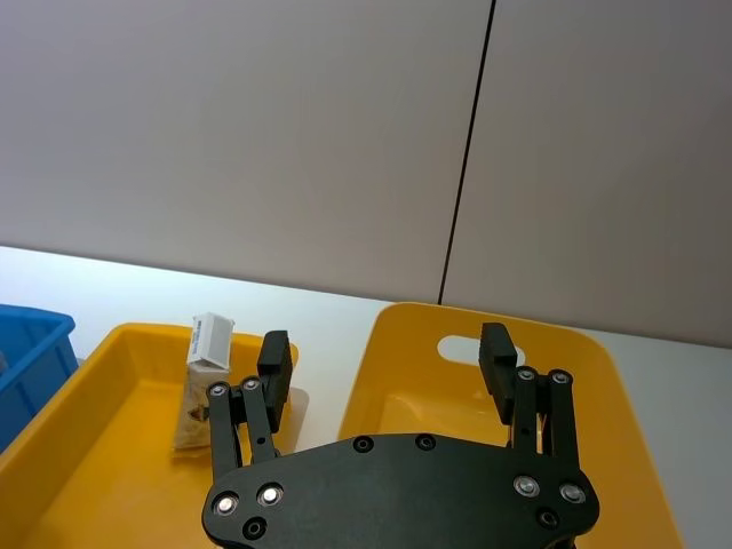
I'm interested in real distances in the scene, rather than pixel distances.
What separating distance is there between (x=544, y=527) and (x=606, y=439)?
310 millimetres

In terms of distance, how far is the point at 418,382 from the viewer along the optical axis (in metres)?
0.45

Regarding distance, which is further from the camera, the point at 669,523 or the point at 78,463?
the point at 78,463

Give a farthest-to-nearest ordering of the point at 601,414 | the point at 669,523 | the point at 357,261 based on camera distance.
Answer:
1. the point at 357,261
2. the point at 601,414
3. the point at 669,523

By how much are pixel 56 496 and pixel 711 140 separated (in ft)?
2.12

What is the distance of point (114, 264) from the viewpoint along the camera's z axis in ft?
1.99

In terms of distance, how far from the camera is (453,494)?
0.10 metres

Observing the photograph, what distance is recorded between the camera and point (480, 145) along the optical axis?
0.46 metres

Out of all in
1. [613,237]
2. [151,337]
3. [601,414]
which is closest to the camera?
[601,414]

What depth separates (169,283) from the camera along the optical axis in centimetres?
58.6

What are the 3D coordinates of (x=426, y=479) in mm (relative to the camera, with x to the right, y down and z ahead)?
(14, 49, 105)

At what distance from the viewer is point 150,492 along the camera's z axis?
0.36m

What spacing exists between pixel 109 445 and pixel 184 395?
0.341 ft

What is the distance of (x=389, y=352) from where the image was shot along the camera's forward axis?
0.43m

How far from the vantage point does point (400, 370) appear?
1.472 ft

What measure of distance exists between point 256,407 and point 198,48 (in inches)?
16.88

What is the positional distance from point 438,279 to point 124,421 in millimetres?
378

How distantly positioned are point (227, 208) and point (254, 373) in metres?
0.23

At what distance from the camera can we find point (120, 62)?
0.47 m

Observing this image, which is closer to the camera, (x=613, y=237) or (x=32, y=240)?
(x=613, y=237)

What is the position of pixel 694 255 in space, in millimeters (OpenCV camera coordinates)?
(361, -20, 492)

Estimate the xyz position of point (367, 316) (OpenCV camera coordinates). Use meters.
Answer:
(0.000, 0.054, 0.573)

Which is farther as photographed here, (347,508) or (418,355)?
(418,355)
